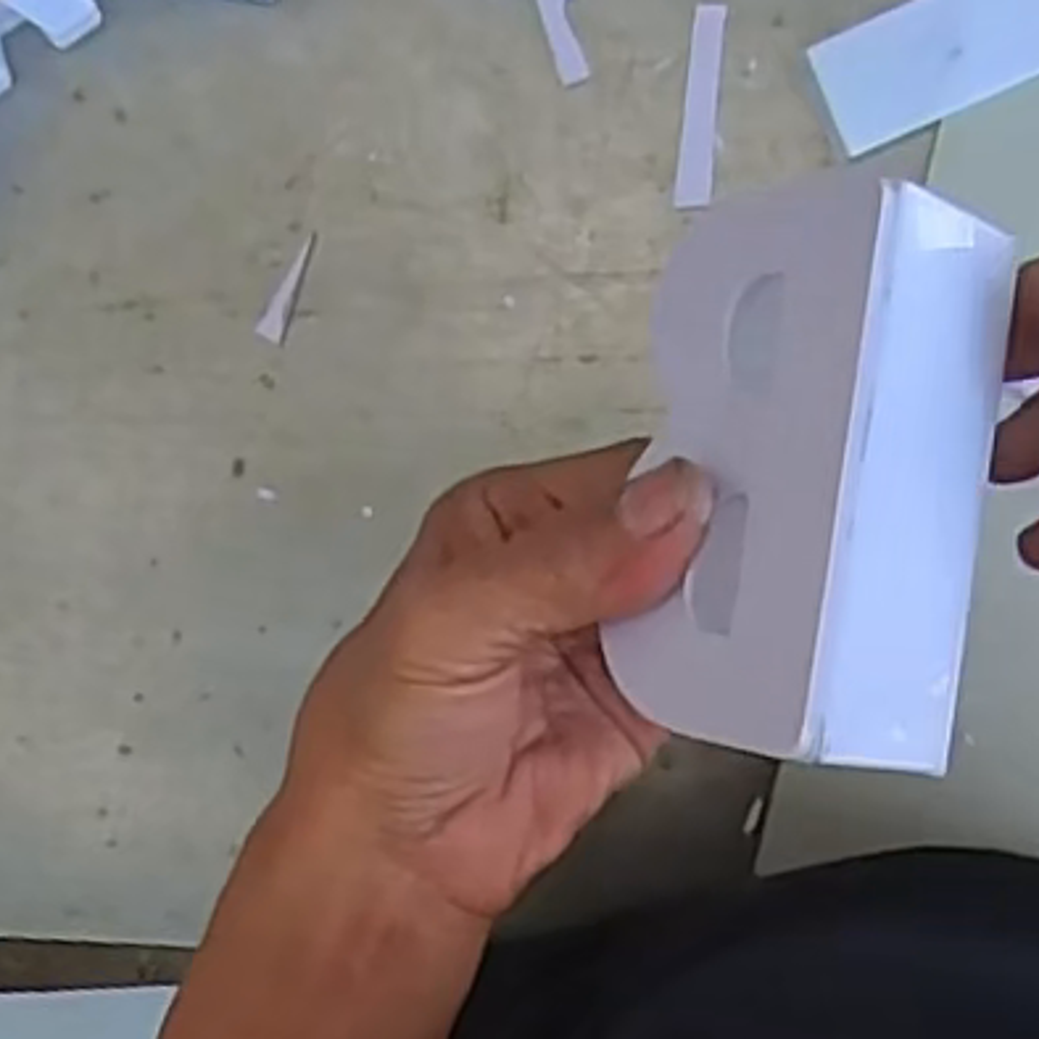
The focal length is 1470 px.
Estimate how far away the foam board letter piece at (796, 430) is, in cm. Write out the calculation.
Edges: (855, 172), (769, 758)
Physical size ~ 11.9 cm
Apparent size = sqrt((855 - 769)**2 + (758 - 172)**2) = 592 px
Depth = focal length * physical size / apparent size = 1470 * 11.9 / 592 = 29.5 cm
